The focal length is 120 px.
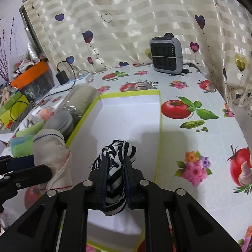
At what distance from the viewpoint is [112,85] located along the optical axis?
1.305ft

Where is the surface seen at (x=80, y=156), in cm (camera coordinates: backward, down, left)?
(-20.2, 5.5, 8.3)

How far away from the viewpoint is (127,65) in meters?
0.534

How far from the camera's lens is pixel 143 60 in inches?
19.57

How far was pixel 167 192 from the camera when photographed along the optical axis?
0.071m

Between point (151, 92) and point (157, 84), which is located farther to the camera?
point (157, 84)

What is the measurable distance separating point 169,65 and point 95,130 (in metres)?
0.318

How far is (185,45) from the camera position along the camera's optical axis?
0.389m

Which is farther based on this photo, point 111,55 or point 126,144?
point 111,55

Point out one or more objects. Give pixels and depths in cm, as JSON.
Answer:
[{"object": "black-and-white striped sock", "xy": [115, 164], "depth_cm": 10.5}, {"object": "small grey heater", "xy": [166, 54], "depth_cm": 32.6}, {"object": "table", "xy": [202, 139], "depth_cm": 17.0}, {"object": "heart-patterned curtain", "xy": [134, 29], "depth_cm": 38.4}]

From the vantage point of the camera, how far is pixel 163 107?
250 millimetres

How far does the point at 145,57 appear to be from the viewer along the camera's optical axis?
0.481 metres

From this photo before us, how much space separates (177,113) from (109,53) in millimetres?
446

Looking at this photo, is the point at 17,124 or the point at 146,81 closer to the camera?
the point at 146,81

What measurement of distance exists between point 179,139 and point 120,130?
0.109 m

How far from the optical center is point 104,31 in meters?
0.390

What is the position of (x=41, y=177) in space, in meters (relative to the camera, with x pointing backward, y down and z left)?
(-0.088, 0.051, 0.082)

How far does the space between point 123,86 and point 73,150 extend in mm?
253
